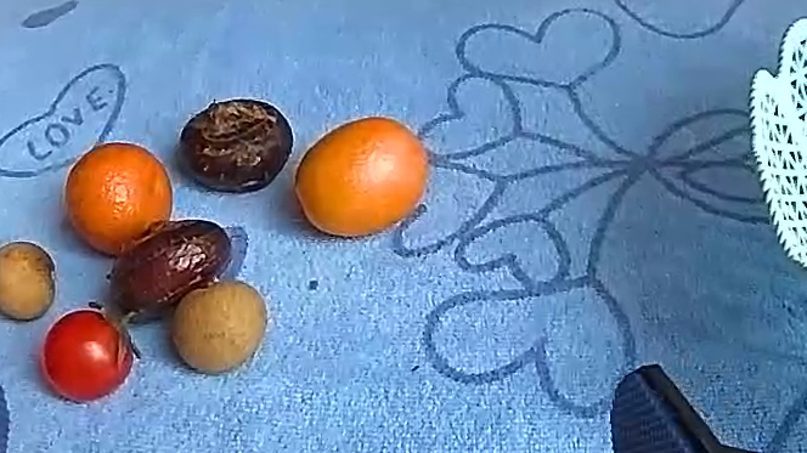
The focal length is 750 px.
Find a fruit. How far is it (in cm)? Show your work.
Location: (360, 177)
Edges: (299, 202), (424, 152)
Apparent size = sqrt((424 - 299)^2 + (202 - 152)^2) = 135 px
Physical size: about 4.4 cm
Depth = focal length * physical size / apparent size = 750 * 4.4 / 135 = 24.4 cm
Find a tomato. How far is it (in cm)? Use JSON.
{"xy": [83, 358], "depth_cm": 20.4}
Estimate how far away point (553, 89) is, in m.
0.29
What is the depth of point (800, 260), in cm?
14.5
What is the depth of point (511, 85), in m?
0.30
